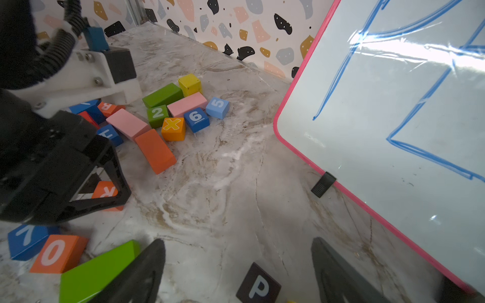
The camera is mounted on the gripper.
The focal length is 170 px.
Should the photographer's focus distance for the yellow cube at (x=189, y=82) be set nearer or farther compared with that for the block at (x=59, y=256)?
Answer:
farther
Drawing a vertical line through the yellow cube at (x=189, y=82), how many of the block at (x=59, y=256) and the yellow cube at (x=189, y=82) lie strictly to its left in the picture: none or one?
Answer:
one
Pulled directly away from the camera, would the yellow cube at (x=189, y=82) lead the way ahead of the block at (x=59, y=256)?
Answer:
yes
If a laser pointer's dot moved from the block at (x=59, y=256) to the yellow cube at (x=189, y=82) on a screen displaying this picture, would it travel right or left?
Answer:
right
